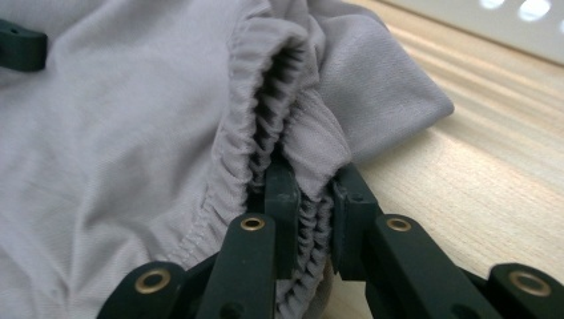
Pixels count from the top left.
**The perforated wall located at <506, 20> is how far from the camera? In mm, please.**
It's roughly 120 millimeters from the lens.

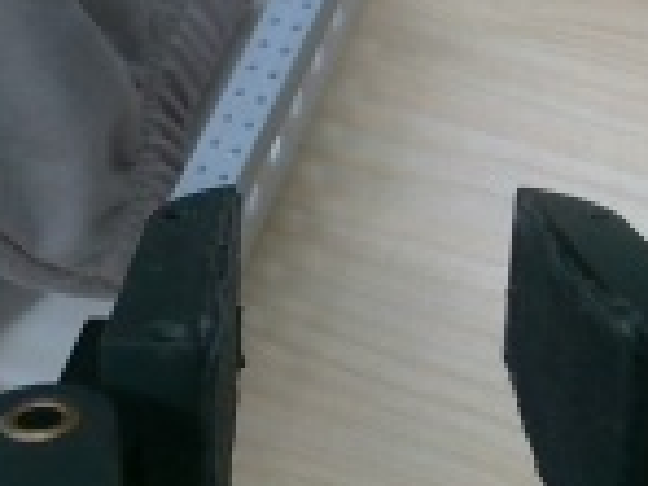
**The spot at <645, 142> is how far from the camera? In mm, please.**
It's roughly 266 millimeters from the lens.

